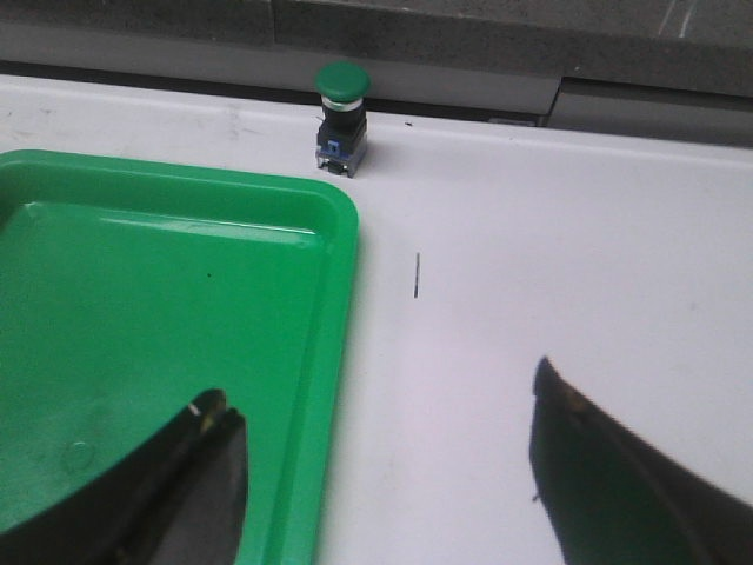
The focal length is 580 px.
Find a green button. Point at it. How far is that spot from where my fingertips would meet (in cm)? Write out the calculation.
Where the fingertips would meet: pixel (387, 427), depth ~ 11.7 cm
Green button: pixel (344, 81), depth ~ 39.6 cm
Forward = object depth - fingertip depth = 39.6 - 11.7 = 27.9 cm
Right of the fingertips ~ -2.3 cm
Down from the fingertips ~ -15.9 cm
Total distance = sqrt(forward**2 + right**2 + down**2) = sqrt(27.9**2 + (-2.3)**2 + (-15.9)**2) = 32.2 cm
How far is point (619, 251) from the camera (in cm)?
41.6
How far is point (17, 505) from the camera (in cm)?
29.2
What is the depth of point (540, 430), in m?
0.108
